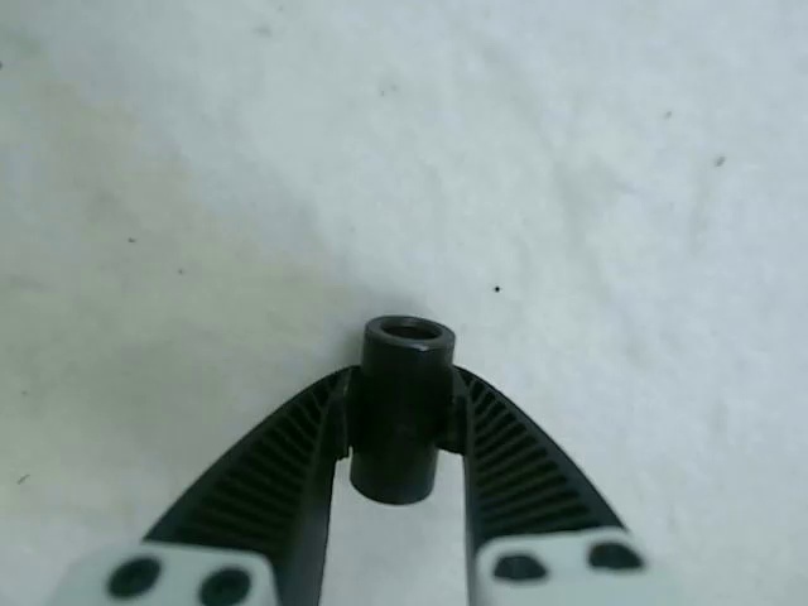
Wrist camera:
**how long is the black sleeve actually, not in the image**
I'd put the black sleeve at 3.8cm.

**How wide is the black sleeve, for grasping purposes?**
Somewhere near 2.2cm.

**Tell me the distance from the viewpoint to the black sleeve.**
Somewhere near 11.2cm.

